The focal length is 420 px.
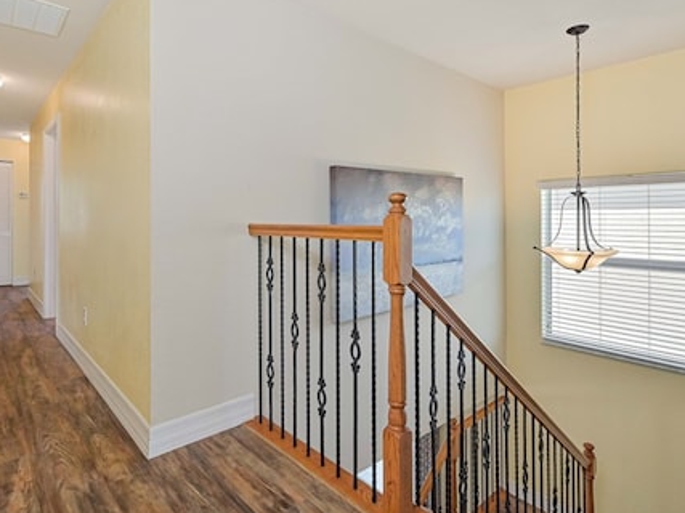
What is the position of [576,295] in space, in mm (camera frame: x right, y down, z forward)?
(2222, 359, 4240)

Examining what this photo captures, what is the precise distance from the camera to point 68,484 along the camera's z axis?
1758 millimetres

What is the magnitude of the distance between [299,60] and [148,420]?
2185 mm

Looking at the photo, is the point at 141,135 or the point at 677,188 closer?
the point at 141,135

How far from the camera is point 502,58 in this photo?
3.55m

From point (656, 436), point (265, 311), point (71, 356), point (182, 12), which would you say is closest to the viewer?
point (182, 12)

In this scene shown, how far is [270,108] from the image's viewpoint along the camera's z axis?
2.39 m

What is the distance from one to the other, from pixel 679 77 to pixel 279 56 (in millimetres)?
3274

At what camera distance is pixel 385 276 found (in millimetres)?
1536

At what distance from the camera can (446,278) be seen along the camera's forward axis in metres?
3.80

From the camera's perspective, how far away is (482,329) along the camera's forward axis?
14.3 ft

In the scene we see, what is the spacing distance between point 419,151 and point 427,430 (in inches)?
99.6

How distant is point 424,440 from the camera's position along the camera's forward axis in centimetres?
391

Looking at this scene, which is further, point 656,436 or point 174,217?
point 656,436

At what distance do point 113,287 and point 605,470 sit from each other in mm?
4382

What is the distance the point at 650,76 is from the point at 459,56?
161 centimetres

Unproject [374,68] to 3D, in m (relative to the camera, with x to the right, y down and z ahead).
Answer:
(0.23, -1.40, 3.05)

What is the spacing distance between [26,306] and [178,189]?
4.31 meters

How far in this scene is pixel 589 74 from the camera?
393 cm

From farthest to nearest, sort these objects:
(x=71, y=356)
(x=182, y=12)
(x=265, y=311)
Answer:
1. (x=71, y=356)
2. (x=265, y=311)
3. (x=182, y=12)

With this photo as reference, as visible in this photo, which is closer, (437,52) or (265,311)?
(265,311)

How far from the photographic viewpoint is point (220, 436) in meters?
2.17

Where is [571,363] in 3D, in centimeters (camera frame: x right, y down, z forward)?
(216, 100, 425)
